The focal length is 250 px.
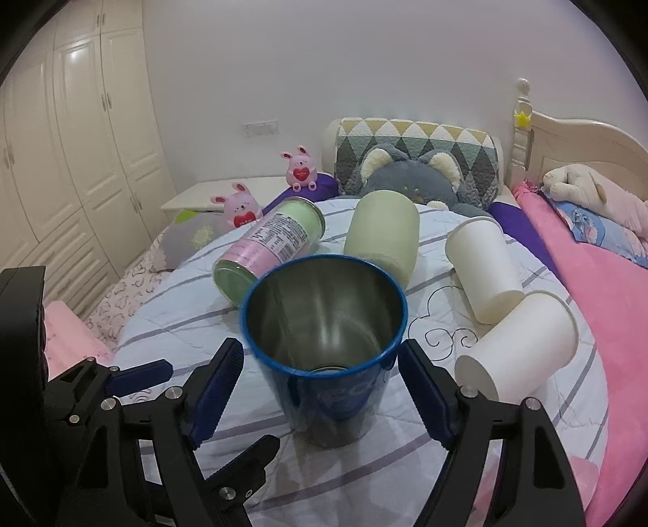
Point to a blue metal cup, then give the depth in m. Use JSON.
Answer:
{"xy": [324, 345], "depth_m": 0.141}

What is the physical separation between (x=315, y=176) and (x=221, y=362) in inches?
33.83

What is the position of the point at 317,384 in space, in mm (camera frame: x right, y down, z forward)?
(-1, 35, 77)

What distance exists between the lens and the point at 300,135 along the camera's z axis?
1110 mm

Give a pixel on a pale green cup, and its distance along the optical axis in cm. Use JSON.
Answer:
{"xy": [383, 235], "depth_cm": 21.1}

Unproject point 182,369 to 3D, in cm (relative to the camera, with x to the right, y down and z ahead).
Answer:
(-12.1, 8.1, 18.5)

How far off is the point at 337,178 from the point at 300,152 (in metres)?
0.208

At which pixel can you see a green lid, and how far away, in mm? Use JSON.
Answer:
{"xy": [237, 282], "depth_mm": 208}

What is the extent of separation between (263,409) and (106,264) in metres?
1.762

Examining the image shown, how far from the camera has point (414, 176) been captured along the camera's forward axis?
0.730 metres

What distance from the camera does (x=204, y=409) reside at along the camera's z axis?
2.69 inches

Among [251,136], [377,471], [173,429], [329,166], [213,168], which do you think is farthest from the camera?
[213,168]

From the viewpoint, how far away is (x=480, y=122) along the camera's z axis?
2.410ft

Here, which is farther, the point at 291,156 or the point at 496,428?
the point at 291,156

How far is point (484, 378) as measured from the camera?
0.381 ft

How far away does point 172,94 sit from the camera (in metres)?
1.105

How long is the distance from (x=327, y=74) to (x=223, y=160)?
2.745 ft

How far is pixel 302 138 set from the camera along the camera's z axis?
112.2cm

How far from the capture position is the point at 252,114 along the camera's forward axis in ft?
3.608

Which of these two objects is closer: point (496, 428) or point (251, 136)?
point (496, 428)
